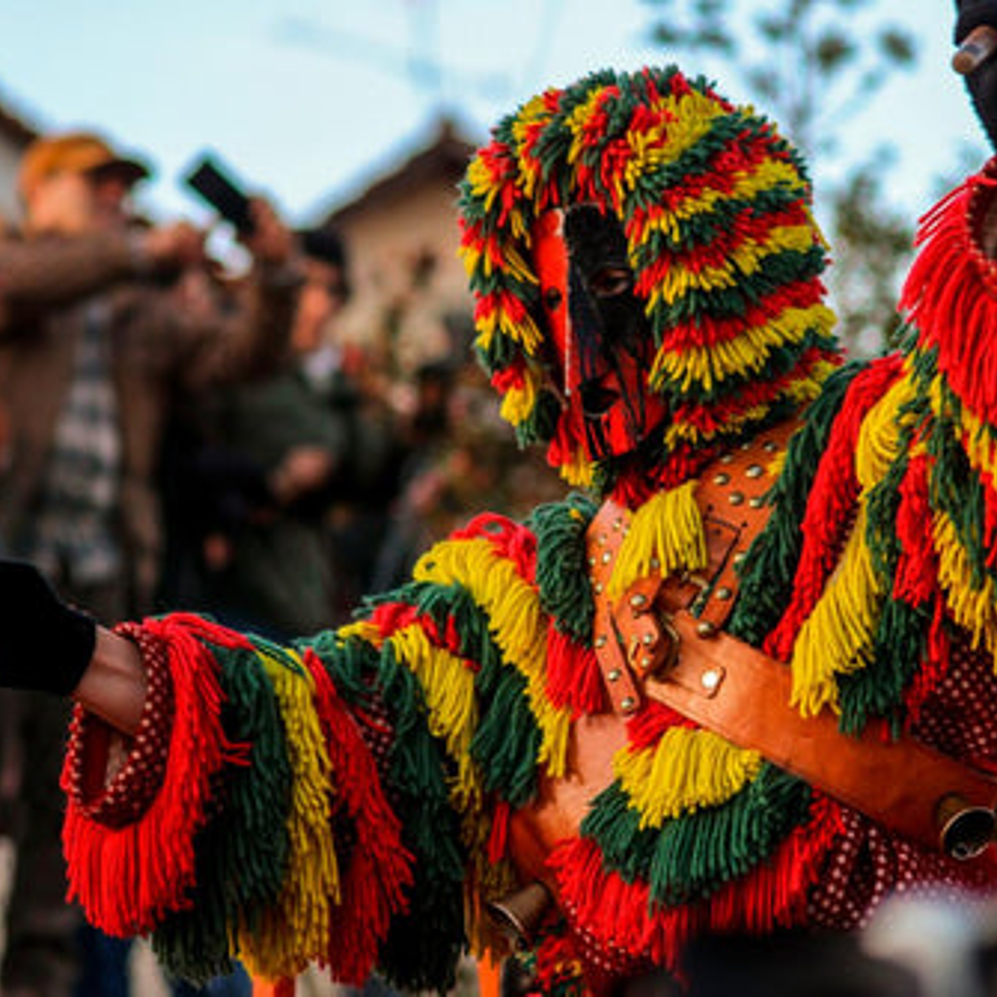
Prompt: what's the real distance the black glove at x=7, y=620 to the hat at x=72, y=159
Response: 2.57 m

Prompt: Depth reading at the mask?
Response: 2.57 m

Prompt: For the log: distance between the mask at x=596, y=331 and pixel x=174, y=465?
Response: 2.35 m

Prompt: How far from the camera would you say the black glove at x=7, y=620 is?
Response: 2.44 m

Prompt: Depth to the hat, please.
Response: 4.88 m

